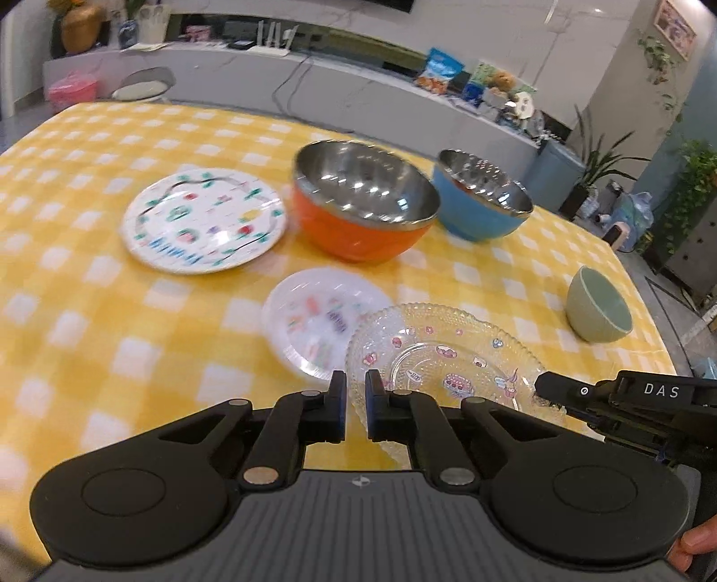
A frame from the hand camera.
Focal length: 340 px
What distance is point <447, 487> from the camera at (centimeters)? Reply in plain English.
From the viewpoint of this photo, point <447, 487> is 5.4 centimeters away.

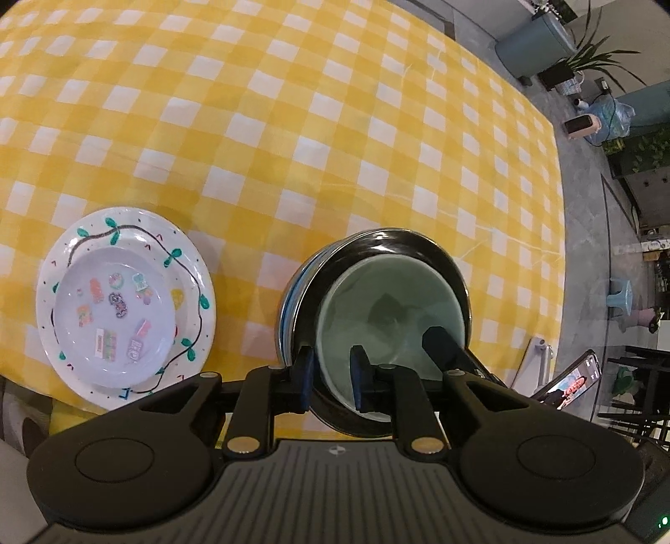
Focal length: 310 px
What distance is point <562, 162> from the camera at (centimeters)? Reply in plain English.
From the viewpoint of this photo, point <562, 162> is 117.0 centimeters away.

